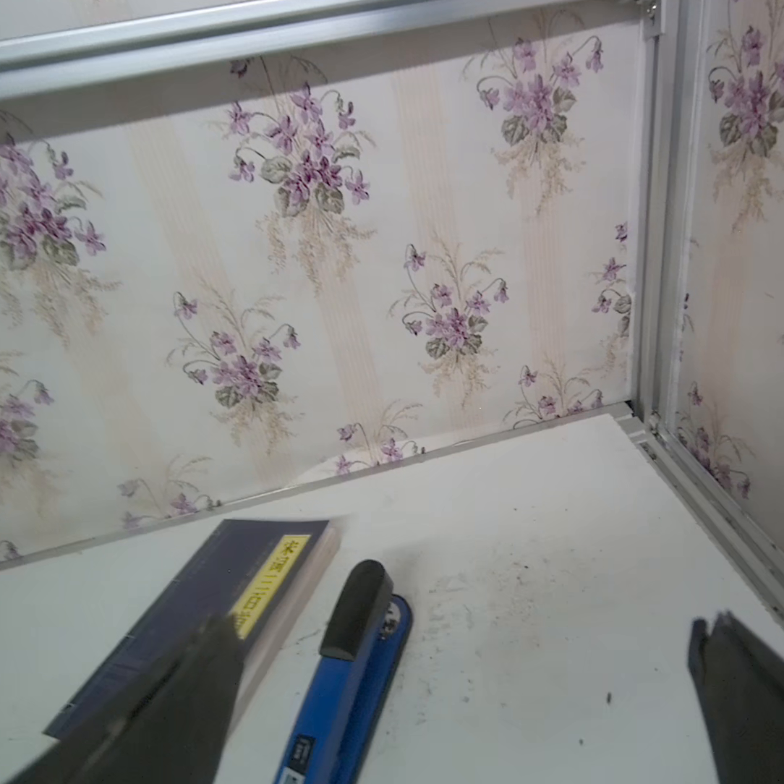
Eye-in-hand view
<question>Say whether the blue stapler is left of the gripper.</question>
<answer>yep</answer>
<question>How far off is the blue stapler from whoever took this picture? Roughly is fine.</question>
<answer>12 in</answer>
